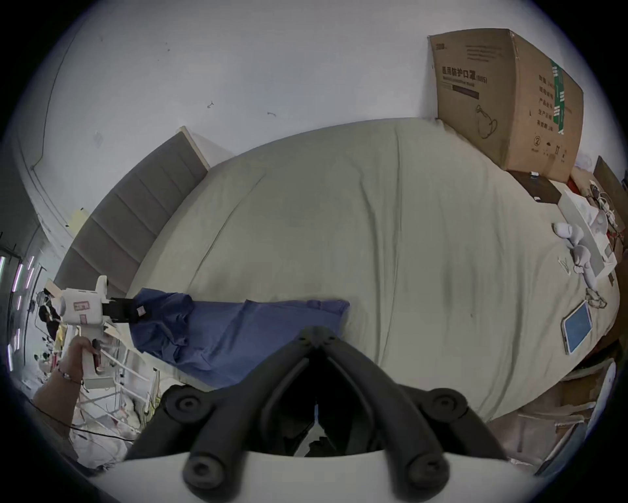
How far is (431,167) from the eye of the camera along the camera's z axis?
42.7 centimetres

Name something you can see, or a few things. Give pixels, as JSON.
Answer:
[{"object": "tablet", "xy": [576, 326]}, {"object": "shirt", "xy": [238, 329]}]

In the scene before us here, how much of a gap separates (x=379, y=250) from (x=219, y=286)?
34.4cm

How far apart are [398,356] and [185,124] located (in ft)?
5.027

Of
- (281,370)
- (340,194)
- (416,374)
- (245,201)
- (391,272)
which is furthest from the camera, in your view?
(245,201)

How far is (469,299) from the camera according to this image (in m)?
0.216

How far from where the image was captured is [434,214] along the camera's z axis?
329 millimetres

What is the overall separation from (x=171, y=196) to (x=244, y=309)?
3.101 ft

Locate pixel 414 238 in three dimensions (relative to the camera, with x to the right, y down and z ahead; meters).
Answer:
(0.185, -0.025, 0.311)

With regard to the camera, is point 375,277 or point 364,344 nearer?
point 364,344

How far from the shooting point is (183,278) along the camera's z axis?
437 mm

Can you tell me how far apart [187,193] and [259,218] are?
0.809m

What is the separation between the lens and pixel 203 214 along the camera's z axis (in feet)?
2.066

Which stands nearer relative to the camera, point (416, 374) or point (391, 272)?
point (416, 374)

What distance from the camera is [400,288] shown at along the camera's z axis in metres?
0.266

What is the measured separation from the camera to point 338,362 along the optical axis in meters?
0.072

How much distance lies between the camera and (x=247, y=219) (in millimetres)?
500

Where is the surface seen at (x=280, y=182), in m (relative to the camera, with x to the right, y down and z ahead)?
(-0.110, -0.228, 0.579)
